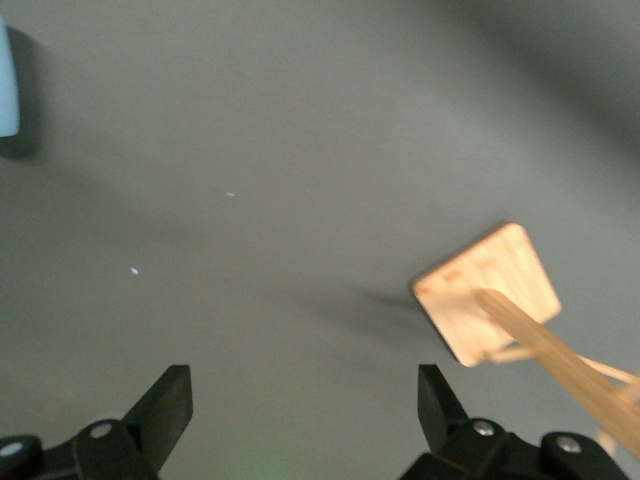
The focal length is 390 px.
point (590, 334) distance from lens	58.2 centimeters
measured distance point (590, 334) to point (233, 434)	55.2 centimeters
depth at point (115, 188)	43.6 centimeters
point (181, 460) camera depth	55.2 centimeters
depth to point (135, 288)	47.2 centimeters
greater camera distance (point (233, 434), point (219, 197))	point (233, 434)
